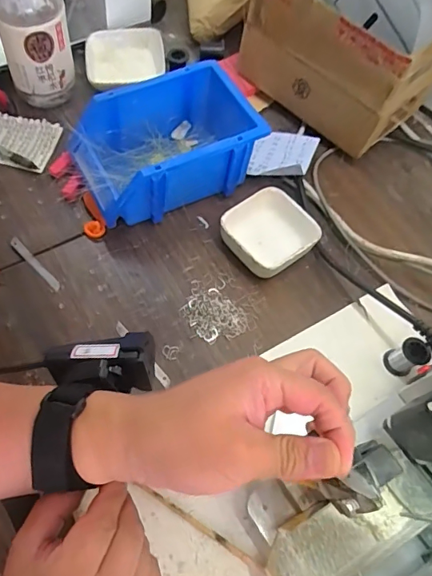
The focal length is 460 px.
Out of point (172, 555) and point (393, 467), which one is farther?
point (172, 555)

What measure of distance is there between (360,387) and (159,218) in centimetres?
26.7

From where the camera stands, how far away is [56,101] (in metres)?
0.583

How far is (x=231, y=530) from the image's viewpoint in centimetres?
36.6

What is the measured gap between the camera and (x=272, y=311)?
18.92 inches

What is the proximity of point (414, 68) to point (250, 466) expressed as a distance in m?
0.436

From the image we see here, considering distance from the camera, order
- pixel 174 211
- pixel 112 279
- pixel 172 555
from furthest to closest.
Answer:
pixel 174 211
pixel 112 279
pixel 172 555

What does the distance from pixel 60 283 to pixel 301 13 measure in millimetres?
370

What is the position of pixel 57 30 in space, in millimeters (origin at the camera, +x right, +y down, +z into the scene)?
(-178, -277, 517)

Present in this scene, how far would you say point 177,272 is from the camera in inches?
19.18

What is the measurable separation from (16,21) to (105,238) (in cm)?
24.1

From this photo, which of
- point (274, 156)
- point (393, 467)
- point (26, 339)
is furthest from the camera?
point (274, 156)

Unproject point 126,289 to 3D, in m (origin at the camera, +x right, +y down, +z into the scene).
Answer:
(-0.095, 0.004, 0.467)

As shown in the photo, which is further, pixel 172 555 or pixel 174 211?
pixel 174 211

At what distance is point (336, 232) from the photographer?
54.0 centimetres

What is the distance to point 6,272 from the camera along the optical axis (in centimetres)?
45.6

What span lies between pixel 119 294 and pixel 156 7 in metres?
0.464

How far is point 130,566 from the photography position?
0.249 m

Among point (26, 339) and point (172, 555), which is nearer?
point (172, 555)

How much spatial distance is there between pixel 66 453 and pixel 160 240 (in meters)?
0.294

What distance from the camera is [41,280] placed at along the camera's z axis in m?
0.456

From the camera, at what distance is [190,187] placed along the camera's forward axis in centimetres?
49.4

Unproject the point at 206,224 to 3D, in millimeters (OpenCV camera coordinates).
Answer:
(-15, -66, 524)
